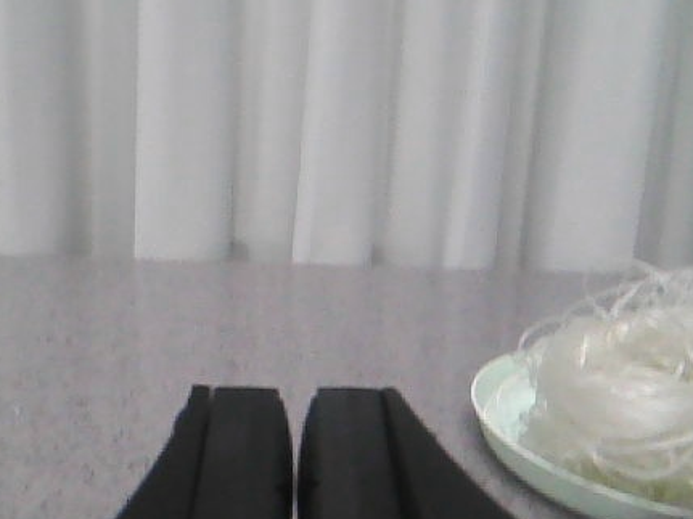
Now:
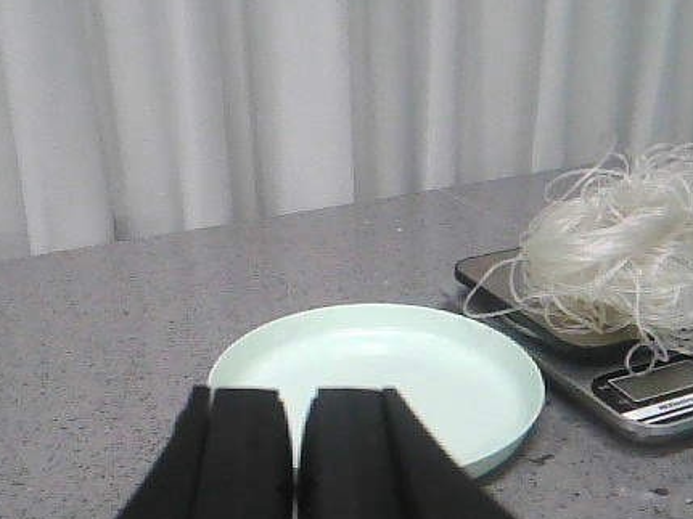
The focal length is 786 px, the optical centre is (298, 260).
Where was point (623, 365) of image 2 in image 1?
out of view
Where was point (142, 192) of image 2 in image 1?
[406, 222]
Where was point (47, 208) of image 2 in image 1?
[315, 219]
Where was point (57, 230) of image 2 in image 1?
[320, 243]
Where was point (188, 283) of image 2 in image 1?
[445, 308]
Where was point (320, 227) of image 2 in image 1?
[592, 286]
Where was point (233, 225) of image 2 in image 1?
[494, 270]
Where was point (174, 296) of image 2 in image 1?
[430, 316]
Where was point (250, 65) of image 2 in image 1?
[539, 112]
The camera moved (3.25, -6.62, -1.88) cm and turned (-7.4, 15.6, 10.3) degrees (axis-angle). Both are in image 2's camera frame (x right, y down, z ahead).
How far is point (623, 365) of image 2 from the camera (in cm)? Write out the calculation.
Match in image 1: out of view, so can't triangulate
Estimated depth ≈ 43.0 cm
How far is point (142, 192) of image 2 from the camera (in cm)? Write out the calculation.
Match in image 1: (406, 222)
Lens distortion: small
With the camera's turn undone = (406, 222) rotated by (7.4, -15.6, -10.3) degrees = (173, 119)
Disparity in y = 119 - 192 = -73 px
Pixels from centre = 119 - 260 = -141 px
Depth = (focal length × move down - pixels from centre × move ahead) / disparity = (786 × (-6.62) - (-141) × (-1.88)) / (-73) = (-5203.32 - 265.08) / (-73) = -5468.4 / (-73) = 74.9 cm
